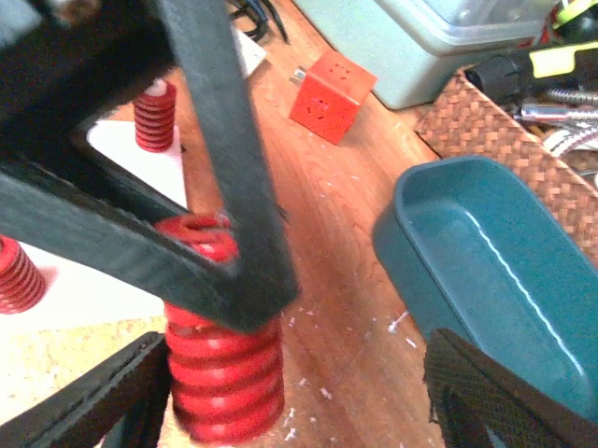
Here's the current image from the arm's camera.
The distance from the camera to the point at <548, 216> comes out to 32.1 centimeters.
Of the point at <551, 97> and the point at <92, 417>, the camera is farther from the point at <551, 97>.
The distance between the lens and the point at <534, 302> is 34.1 centimeters.
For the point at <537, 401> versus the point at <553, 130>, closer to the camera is the point at <537, 401>.
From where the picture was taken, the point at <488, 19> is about 36.3 centimeters away.
